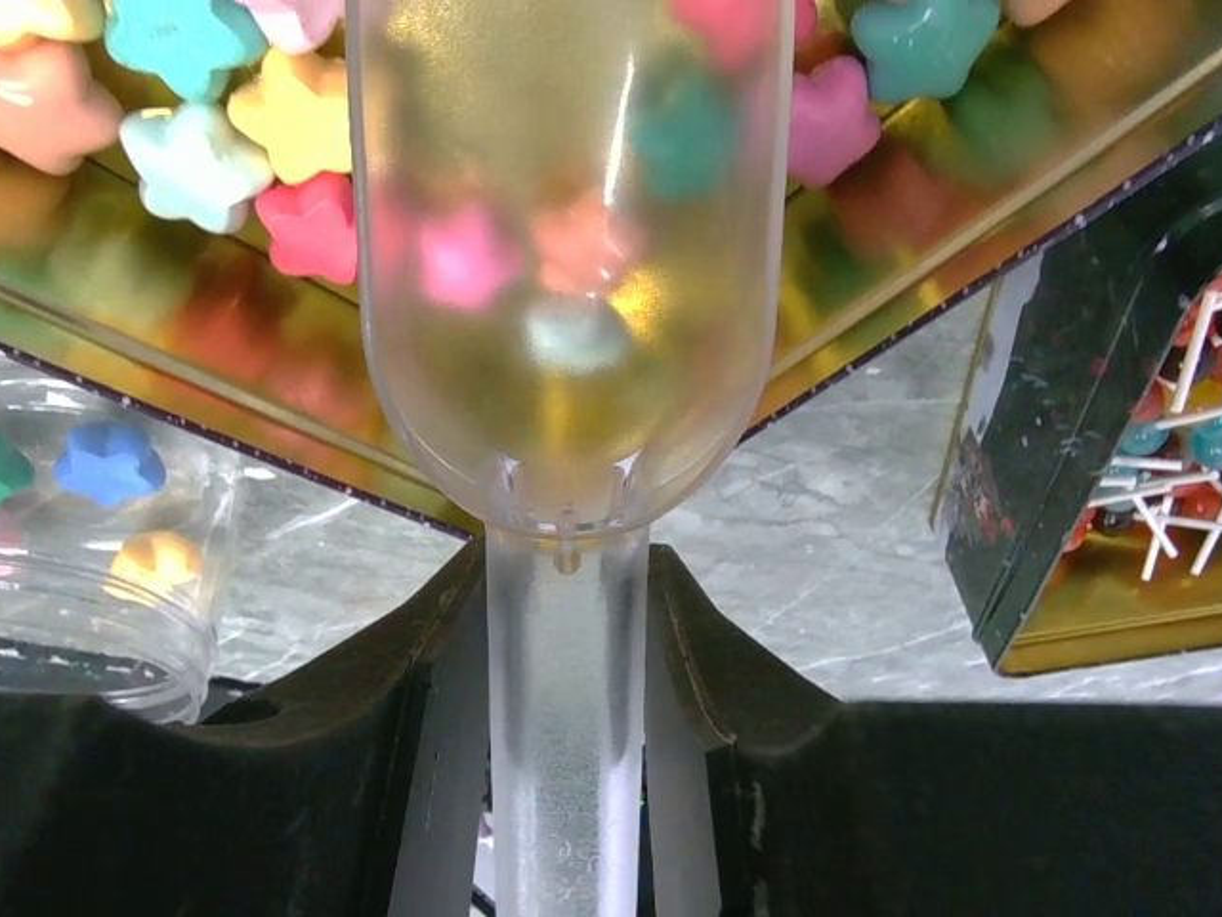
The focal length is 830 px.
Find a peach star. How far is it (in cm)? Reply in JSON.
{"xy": [37, 109], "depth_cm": 13.1}
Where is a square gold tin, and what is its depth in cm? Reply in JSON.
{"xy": [21, 256], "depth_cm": 12.9}
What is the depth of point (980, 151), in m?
0.140
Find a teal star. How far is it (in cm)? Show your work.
Pixel: (927, 65)
Edges: (862, 51), (982, 51)
Span in pixels = 982 - 862 = 120 px
Actual span: about 2.0 cm
Depth = focal length * actual span / span in pixels = 830 * 2.0 / 120 = 13.8 cm
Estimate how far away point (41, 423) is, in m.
0.200
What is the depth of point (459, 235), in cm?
10.8
